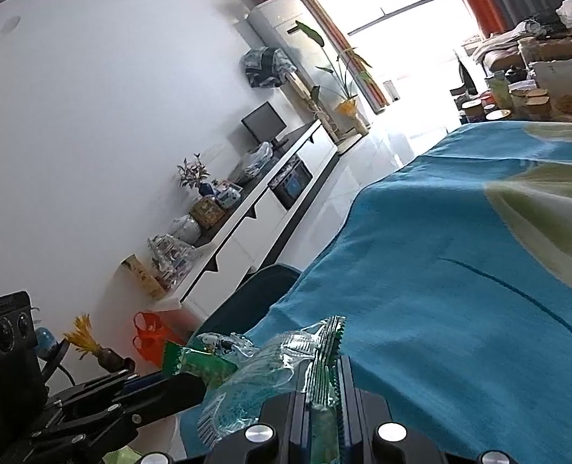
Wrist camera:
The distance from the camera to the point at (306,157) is 250.4 cm.
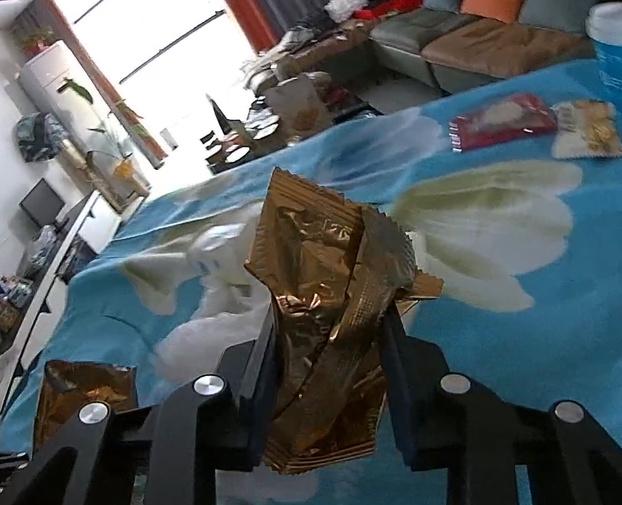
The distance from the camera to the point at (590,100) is 20.6 cm.
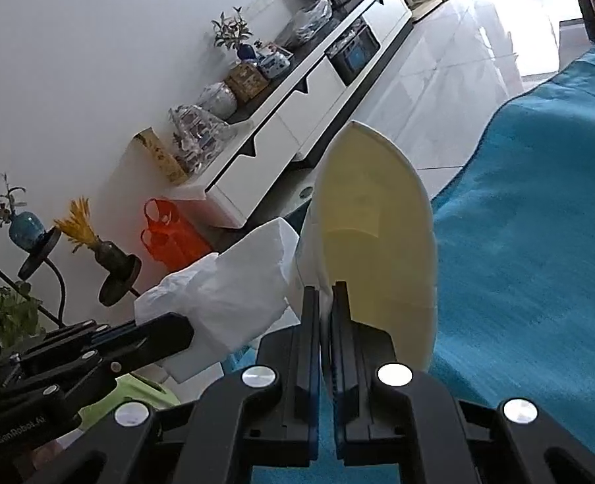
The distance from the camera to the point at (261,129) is 166.9 cm.
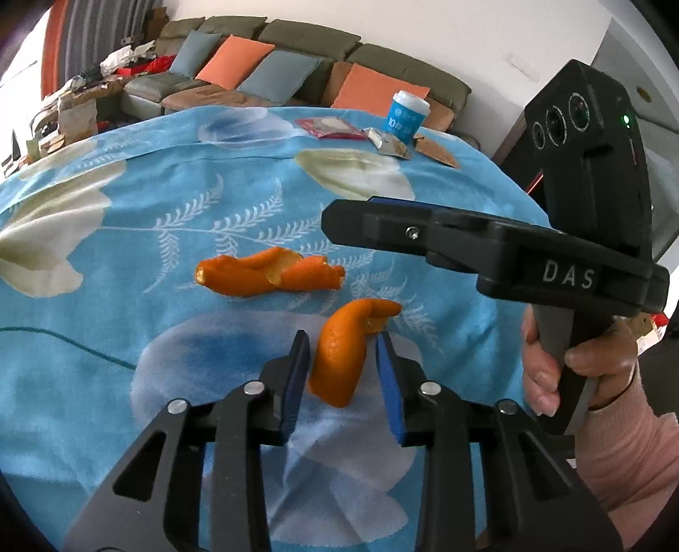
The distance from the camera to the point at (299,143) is 21.7 cm.
